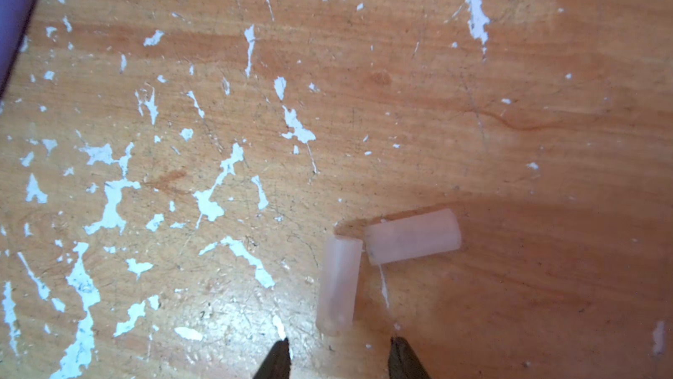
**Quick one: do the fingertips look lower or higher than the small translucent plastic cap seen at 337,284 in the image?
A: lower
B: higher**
A: lower

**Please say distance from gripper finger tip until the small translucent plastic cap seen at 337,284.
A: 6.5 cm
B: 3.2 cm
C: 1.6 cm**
B: 3.2 cm

